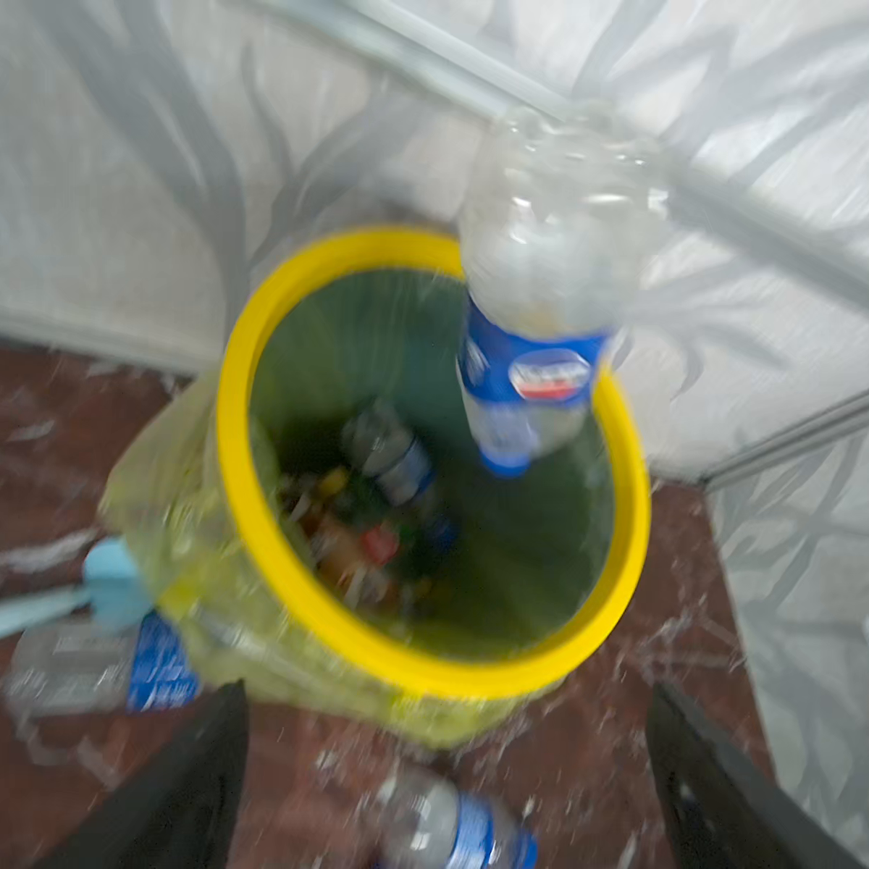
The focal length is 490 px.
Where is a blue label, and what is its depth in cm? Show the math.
Pixel: (515, 369)
Edges: (461, 346), (593, 378)
Span in the image = sqrt((593 - 461)^2 + (378 - 346)^2) = 136 px
Actual span: about 7.6 cm
Distance from the camera = focal length * actual span / span in the image = 490 * 7.6 / 136 = 27.4 cm
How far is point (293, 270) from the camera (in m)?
0.279
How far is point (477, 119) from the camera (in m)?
0.351
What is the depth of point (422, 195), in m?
0.405
